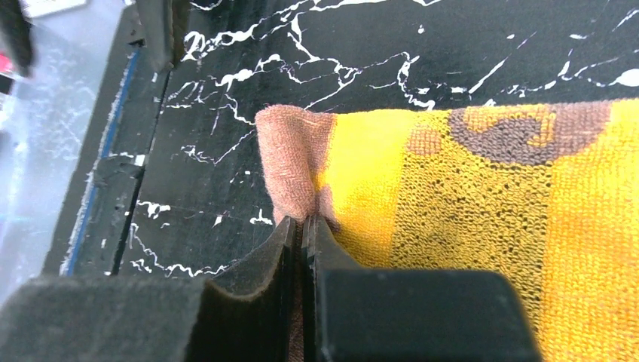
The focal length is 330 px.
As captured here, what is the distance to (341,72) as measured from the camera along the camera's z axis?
174 millimetres

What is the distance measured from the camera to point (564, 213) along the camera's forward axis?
9.8 centimetres

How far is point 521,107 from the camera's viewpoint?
110mm

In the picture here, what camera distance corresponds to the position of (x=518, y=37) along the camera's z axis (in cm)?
12.9

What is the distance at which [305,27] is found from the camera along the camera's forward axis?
7.74 inches

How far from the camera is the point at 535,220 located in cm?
10.2

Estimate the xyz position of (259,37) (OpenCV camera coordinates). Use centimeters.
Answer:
(-4.0, -9.9, 21.8)

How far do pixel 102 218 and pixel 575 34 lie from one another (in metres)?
0.33

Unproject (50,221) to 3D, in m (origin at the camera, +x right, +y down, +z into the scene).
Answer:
(-0.278, 0.038, 0.334)

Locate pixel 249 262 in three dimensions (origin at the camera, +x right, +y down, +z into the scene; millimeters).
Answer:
(-19, 21, 89)

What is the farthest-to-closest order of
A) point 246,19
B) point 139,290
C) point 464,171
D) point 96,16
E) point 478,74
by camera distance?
1. point 96,16
2. point 246,19
3. point 478,74
4. point 464,171
5. point 139,290

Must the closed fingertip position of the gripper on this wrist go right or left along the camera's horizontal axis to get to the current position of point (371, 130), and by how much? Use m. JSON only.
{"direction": "right", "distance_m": 0.030}

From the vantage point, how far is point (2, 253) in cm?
38.9

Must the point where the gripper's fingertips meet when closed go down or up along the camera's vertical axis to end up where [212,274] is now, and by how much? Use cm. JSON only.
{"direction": "down", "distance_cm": 3.6}

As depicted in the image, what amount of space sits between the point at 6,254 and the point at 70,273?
0.18 m

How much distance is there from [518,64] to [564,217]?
2.53 inches

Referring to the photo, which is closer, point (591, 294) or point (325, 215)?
point (591, 294)

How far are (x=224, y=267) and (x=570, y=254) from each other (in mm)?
159

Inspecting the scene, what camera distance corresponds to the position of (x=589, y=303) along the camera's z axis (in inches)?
3.59

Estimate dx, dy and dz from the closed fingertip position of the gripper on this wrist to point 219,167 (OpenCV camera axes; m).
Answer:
(-0.056, -0.028, 0.059)

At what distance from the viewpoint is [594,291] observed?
9.1cm

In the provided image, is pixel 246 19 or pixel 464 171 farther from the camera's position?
pixel 246 19

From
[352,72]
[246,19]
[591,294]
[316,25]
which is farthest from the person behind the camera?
[246,19]

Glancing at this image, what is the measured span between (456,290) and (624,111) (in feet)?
0.34

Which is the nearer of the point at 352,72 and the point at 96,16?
the point at 352,72

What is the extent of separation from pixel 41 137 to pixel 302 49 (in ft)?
1.37

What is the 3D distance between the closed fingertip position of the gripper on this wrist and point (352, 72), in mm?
82
